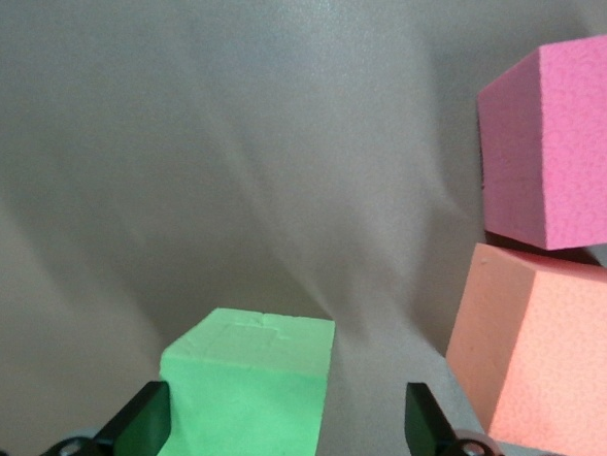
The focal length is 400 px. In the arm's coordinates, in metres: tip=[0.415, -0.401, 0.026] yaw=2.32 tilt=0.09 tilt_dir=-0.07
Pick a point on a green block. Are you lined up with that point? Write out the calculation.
Green block: pixel (245, 414)
Spot straight below the gripper: (289, 403)
Offset right in the image ≈ -0.012 m
Offset up in the image ≈ 0.009 m (measured parallel to the ground, though from here the point appears below the landing spot)
Image right, in the arm's axes = (cos(yaw), sin(yaw)) = (cos(2.32), sin(2.32)) = (-0.681, 0.732)
Image up, in the arm's axes = (-sin(yaw), cos(yaw)) = (-0.732, -0.681)
Move = offset right · image right + offset up · image up = -0.012 · (-0.681, 0.732) + 0.009 · (-0.732, -0.681) = (0.002, -0.015) m
Goal = tip + move = (0.415, -0.401) + (0.002, -0.015) = (0.417, -0.416) m
Distance to move = √(0.002² + (-0.015)²) = 0.015 m
Lined up (within 0.02 m)? 0.015 < 0.02, so yes
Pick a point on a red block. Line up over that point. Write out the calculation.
Red block: pixel (569, 144)
Spot straight below the gripper: (289, 403)
Offset right in the image ≈ 0.090 m
Offset up in the image ≈ 0.098 m
Image right, in the arm's axes = (cos(yaw), sin(yaw)) = (cos(2.32), sin(2.32)) = (-0.681, 0.732)
Image up, in the arm's axes = (-sin(yaw), cos(yaw)) = (-0.732, -0.681)
Move = offset right · image right + offset up · image up = 0.090 · (-0.681, 0.732) + 0.098 · (-0.732, -0.681) = (-0.133, -0.001) m
Goal = tip + move = (0.415, -0.401) + (-0.133, -0.001) = (0.282, -0.402) m
Distance to move = √((-0.133)² + (-0.001)²) = 0.133 m
Lined up to begin with (within 0.02 m)? 0.133 ≥ 0.02, so no
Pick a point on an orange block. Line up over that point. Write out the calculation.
Orange block: pixel (543, 352)
Spot straight below the gripper: (289, 403)
Offset right in the image ≈ 0.085 m
Offset up in the image ≈ 0.034 m
Image right, in the arm's axes = (cos(yaw), sin(yaw)) = (cos(2.32), sin(2.32)) = (-0.681, 0.732)
Image up, in the arm's axes = (-sin(yaw), cos(yaw)) = (-0.732, -0.681)
Move = offset right · image right + offset up · image up = 0.085 · (-0.681, 0.732) + 0.034 · (-0.732, -0.681) = (-0.083, 0.039) m
Goal = tip + move = (0.415, -0.401) + (-0.083, 0.039) = (0.332, -0.362) m
Distance to move = √((-0.083)² + 0.039²) = 0.092 m
Lined up to begin with (within 0.02 m)? 0.092 ≥ 0.02, so no
